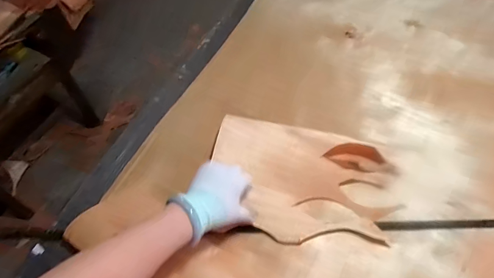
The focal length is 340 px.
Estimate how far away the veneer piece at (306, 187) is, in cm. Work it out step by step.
Endpoints: (214, 142), (385, 172)
Actual size ~ 33.6 cm
Apparent size = sqrt((385 - 214)**2 + (172 - 142)**2) = 174 px
Depth = focal length * actual size / apparent size = 340 * 33.6 / 174 = 65.7 cm
